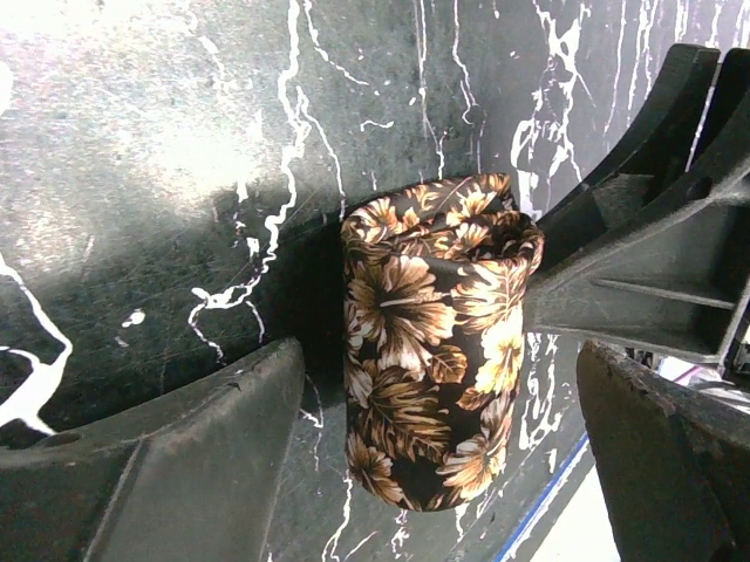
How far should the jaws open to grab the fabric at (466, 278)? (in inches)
1.8 inches
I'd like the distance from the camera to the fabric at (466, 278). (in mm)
113 millimeters
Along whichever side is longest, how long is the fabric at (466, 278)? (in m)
0.106 meters
